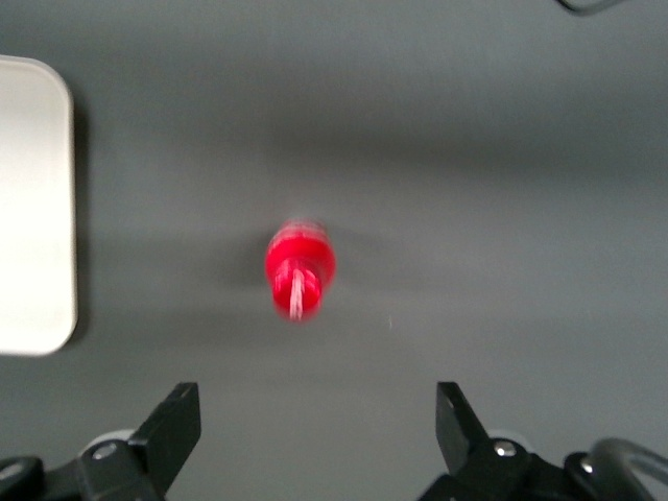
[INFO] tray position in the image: column 32, row 208
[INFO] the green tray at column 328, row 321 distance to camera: No green tray in this image.
